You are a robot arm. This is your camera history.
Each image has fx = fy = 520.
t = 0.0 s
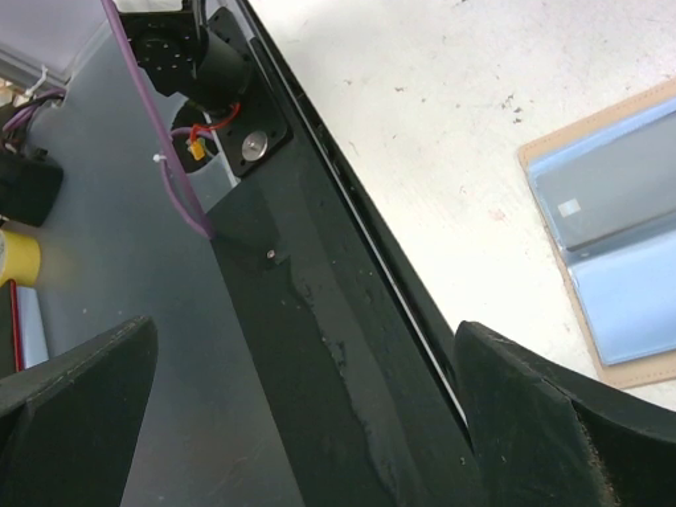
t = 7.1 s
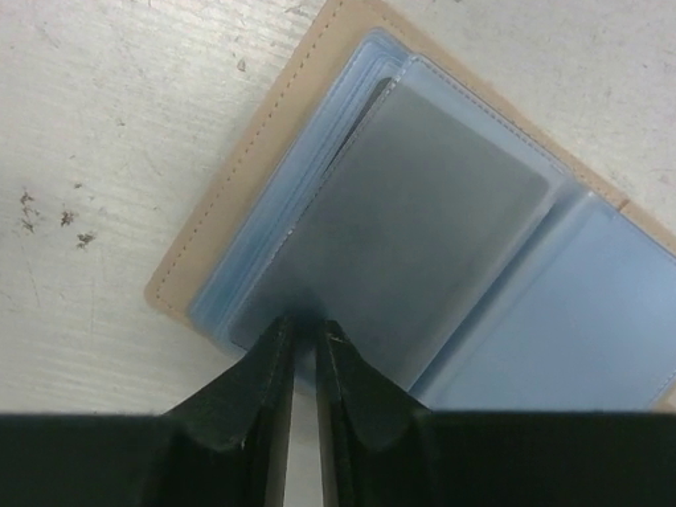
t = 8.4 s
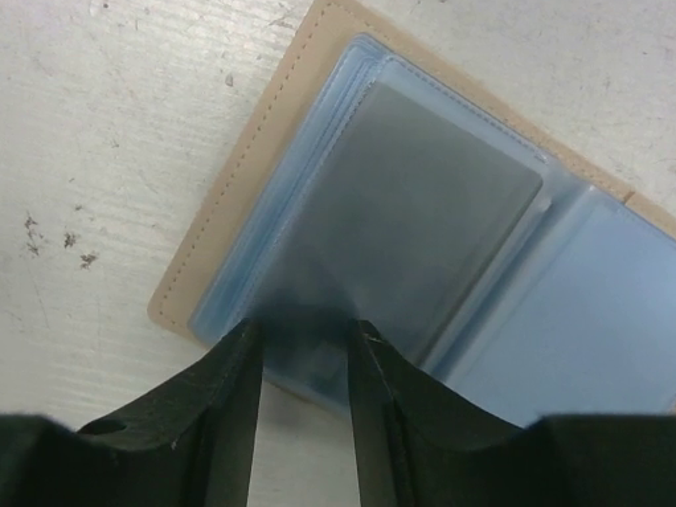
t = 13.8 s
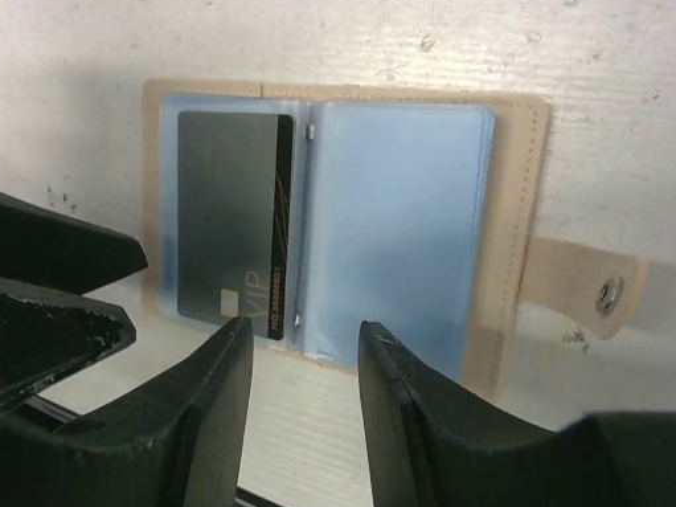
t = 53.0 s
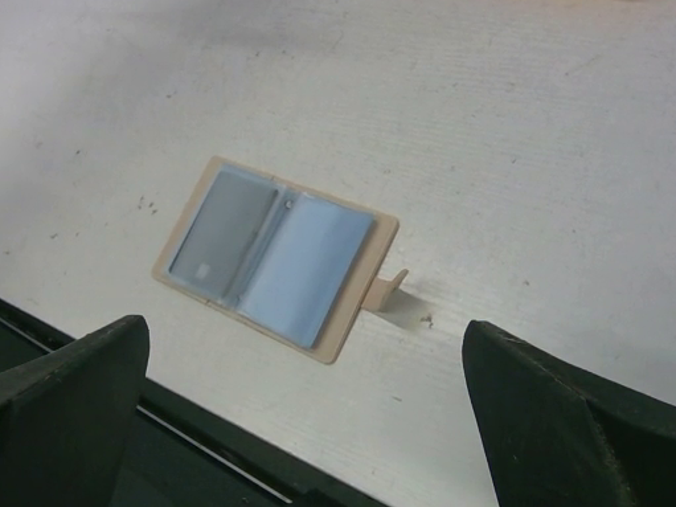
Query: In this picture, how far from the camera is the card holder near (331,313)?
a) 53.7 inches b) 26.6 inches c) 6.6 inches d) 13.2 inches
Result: d)
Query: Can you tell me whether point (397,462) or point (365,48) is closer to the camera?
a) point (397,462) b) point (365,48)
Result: a)
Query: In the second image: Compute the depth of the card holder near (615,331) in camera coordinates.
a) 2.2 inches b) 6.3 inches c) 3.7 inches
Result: b)
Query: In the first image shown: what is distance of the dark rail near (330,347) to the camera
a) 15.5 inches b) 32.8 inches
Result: a)
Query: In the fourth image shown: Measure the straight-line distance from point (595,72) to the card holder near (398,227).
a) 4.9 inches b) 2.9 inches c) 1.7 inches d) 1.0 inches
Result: b)
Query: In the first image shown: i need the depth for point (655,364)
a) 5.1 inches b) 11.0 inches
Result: b)
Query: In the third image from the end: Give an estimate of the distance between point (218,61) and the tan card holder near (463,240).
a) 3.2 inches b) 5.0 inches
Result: a)
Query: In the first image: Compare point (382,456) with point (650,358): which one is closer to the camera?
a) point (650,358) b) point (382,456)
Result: a)
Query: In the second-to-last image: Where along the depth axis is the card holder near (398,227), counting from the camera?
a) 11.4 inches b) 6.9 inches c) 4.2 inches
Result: b)
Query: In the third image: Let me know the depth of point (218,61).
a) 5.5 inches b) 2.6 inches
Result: a)
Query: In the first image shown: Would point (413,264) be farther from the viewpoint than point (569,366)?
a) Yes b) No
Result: a)
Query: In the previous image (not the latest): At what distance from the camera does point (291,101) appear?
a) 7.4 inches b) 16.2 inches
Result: a)
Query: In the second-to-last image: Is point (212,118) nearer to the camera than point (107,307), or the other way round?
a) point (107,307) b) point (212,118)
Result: a)
